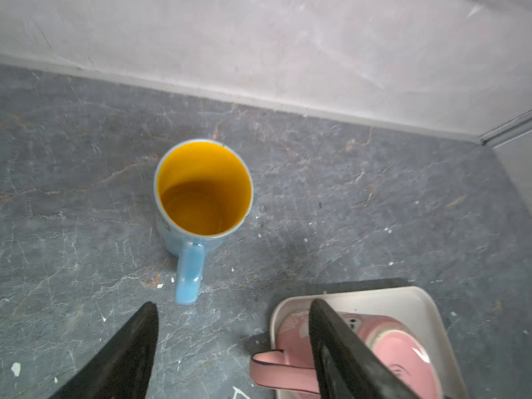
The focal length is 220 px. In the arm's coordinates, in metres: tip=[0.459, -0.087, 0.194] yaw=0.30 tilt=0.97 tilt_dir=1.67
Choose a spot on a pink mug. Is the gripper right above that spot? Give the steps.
Pink mug: at (282, 369)
Spot straight below the gripper: (188, 315)
Gap right in the image ≈ 0.075 m
Gap up in the image ≈ -0.039 m
Image right, in the arm's axes = (cos(yaw), sin(yaw)) = (cos(0.30), sin(0.30)) = (0.955, 0.296)
Image up, in the arm's axes = (-sin(yaw), cos(yaw)) = (-0.296, 0.955)
Move = gap right × image right + gap up × image up = 0.075 × (0.955, 0.296) + (-0.039) × (-0.296, 0.955) = (0.083, -0.015) m
Target = tip + move = (0.459, -0.087) + (0.083, -0.015) = (0.542, -0.102) m
Distance to move = √(0.083² + (-0.015)²) = 0.084 m
Lined up (within 0.02 m)? 0.084 ≥ 0.02, so no
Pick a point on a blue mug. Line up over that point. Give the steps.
Blue mug: at (218, 175)
Spot straight below the gripper: (188, 315)
Gap right in the image ≈ 0.012 m
Gap up in the image ≈ 0.120 m
Image right, in the arm's axes = (cos(yaw), sin(yaw)) = (cos(0.30), sin(0.30)) = (0.955, 0.296)
Image up, in the arm's axes = (-sin(yaw), cos(yaw)) = (-0.296, 0.955)
Move = gap right × image right + gap up × image up = 0.012 × (0.955, 0.296) + 0.120 × (-0.296, 0.955) = (-0.024, 0.118) m
Target = tip + move = (0.459, -0.087) + (-0.024, 0.118) = (0.435, 0.031) m
Distance to move = √((-0.024)² + 0.118²) = 0.120 m
Lined up before moving (within 0.02 m)? 0.120 ≥ 0.02, so no
